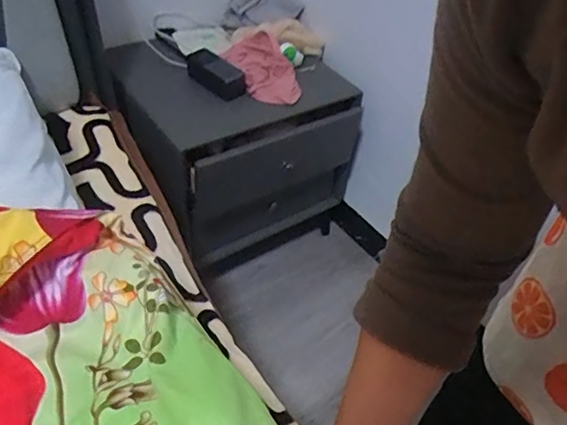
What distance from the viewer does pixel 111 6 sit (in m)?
1.046

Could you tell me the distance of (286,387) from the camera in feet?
3.798

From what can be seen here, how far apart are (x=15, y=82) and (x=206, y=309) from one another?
0.379 m

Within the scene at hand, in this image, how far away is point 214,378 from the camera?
1.417 ft

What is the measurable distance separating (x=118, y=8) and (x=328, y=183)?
62.0 centimetres

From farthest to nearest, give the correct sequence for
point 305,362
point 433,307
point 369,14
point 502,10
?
point 369,14 > point 305,362 > point 433,307 > point 502,10

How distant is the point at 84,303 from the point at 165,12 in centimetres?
88.9

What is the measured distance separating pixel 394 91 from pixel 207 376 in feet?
3.967

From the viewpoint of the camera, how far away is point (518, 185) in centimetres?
29.3

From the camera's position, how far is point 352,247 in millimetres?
1473

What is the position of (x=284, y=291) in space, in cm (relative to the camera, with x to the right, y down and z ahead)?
(0.3, 20.3, 134.7)

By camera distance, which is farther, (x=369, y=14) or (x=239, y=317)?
(x=369, y=14)

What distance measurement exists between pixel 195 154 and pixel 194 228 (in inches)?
7.25

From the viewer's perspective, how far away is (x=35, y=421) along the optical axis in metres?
0.468

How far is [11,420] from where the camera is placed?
0.476 meters

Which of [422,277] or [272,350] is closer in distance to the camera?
[422,277]

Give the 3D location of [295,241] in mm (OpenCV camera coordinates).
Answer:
(34, 81, 1459)

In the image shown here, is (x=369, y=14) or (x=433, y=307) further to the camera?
(x=369, y=14)

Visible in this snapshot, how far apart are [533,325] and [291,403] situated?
26.42 inches

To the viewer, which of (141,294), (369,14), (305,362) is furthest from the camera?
(369,14)

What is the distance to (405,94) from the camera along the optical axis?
150.0 cm

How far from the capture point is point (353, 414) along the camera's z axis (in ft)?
1.279

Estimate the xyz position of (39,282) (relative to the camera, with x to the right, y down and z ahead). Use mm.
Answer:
(-244, 70, 543)
